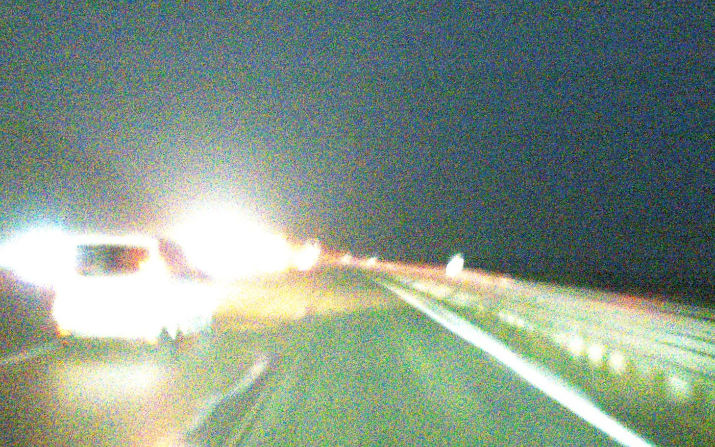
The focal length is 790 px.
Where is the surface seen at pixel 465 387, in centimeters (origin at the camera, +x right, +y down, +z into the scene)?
(129, 187, 937)

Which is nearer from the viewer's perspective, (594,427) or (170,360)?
(594,427)

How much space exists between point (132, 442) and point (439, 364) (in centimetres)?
540

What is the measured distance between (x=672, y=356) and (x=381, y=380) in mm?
3417

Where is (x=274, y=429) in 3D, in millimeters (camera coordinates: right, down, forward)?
(-733, 1727, 6950)

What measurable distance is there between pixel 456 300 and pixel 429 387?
1724 cm

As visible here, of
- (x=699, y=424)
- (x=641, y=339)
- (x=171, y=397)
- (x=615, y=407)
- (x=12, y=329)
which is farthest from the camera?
(x=12, y=329)

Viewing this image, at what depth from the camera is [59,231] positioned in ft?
35.9

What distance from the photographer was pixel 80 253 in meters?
10.9

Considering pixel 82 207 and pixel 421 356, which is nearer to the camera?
pixel 82 207

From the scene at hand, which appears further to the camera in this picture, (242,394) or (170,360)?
(170,360)

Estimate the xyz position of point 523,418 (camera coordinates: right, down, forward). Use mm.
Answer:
(1590, 1780, 7499)

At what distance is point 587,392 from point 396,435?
2.83 m

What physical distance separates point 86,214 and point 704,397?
26.7ft

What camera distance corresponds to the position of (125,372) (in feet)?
34.5

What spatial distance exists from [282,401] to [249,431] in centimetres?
144

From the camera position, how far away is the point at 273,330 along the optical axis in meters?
16.0

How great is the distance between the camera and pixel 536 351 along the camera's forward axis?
42.4 feet

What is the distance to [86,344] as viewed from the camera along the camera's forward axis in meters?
10.7

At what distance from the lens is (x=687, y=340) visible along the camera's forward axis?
800 centimetres

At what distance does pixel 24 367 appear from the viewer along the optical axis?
34.8 ft

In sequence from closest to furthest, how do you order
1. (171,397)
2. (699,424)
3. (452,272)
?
(699,424) → (171,397) → (452,272)

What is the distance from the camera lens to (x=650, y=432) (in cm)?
707
